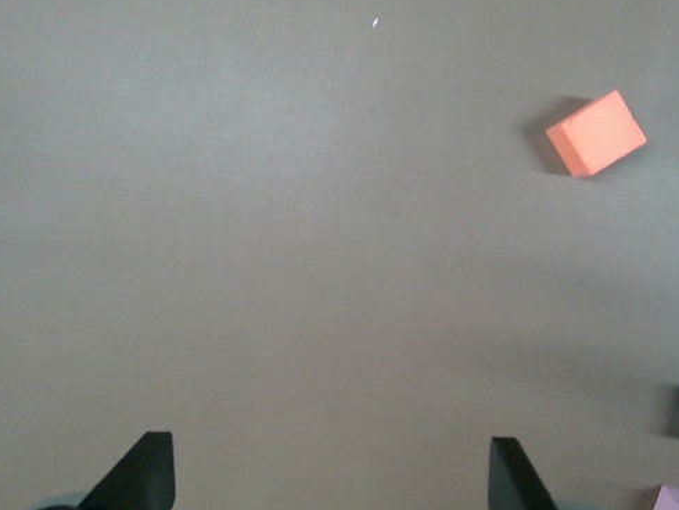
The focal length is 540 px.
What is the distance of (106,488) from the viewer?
0.395 feet

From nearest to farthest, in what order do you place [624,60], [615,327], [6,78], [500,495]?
[500,495]
[624,60]
[615,327]
[6,78]

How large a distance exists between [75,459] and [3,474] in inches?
4.08

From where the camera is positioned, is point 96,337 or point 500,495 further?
point 96,337

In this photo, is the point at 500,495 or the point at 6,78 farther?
the point at 6,78

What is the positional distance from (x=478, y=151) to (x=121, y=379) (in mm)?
512

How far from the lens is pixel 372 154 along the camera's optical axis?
23.89 inches

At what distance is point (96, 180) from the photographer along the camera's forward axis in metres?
0.649

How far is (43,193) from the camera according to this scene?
658 millimetres

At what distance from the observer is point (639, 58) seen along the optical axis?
56.0cm

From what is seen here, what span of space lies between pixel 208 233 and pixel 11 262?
25.3cm

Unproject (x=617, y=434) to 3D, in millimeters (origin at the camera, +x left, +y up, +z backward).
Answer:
(-329, -213, -614)

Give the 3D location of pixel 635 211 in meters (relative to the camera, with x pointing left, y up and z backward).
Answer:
(-0.330, 0.049, -0.580)

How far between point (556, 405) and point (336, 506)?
29.8cm

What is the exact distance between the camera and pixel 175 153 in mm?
633

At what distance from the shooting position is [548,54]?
0.571 metres

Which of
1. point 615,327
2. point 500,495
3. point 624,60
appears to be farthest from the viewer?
point 615,327

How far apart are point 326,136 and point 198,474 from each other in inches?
17.67

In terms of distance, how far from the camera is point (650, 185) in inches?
22.63

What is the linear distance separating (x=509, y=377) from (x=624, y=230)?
212mm

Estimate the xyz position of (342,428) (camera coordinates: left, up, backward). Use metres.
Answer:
(-0.005, -0.212, -0.652)

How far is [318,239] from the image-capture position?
2.054ft

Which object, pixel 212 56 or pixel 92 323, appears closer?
pixel 212 56
